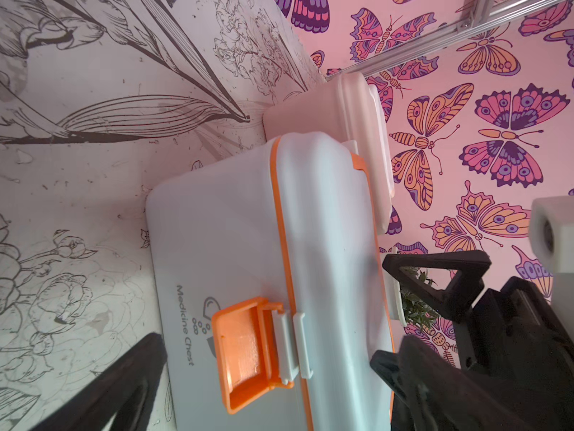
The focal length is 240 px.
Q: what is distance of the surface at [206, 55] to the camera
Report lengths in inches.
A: 11.0 inches, roughly.
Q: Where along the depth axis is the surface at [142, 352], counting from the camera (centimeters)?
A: The surface at [142, 352] sits about 7.6 centimeters away.
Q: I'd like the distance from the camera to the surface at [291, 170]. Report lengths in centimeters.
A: It's roughly 13.2 centimeters from the lens.
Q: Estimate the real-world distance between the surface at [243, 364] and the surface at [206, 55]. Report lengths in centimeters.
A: ~30.2 centimeters
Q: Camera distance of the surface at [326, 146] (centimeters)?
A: Approximately 14.0 centimeters.
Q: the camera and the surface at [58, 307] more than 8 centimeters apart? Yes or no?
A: Yes
